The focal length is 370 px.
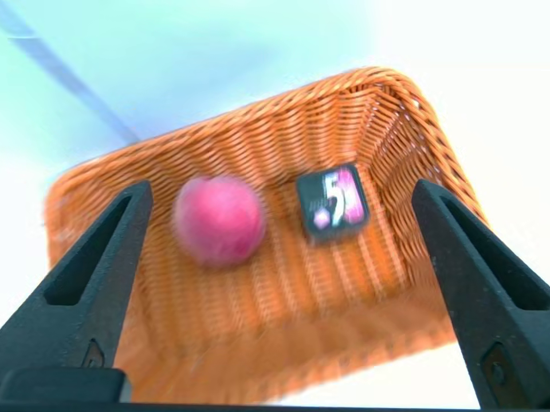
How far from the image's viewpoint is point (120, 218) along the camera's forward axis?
10.1 cm

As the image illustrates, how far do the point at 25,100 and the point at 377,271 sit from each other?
28.5 centimetres

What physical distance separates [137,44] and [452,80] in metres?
0.29

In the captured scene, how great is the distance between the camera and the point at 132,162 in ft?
0.94

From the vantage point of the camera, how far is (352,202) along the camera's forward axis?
24.9 centimetres

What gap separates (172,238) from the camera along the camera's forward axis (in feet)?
1.13

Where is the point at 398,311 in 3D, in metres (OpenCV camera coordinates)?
(0.087, 0.075, 0.271)

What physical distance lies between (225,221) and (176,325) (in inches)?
4.53

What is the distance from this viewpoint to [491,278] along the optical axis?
3.30 inches

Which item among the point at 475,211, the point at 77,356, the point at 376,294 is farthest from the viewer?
the point at 376,294

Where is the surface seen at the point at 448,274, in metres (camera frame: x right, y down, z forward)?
(0.045, 0.018, 0.100)

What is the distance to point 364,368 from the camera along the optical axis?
0.23 m

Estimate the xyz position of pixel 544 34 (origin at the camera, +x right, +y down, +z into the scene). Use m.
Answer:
(0.233, -0.150, 0.339)

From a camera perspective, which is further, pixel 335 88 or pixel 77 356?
pixel 335 88

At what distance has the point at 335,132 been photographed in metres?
0.32

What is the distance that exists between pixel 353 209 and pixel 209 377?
154mm

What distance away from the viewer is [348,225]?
25.2 cm

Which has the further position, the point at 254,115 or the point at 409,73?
the point at 409,73

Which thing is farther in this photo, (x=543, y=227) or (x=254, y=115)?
(x=543, y=227)

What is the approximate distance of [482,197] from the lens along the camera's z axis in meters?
0.34

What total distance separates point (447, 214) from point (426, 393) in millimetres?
251

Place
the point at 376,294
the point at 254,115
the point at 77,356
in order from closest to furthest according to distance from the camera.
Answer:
the point at 77,356 → the point at 254,115 → the point at 376,294

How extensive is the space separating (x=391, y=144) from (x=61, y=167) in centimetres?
26.9
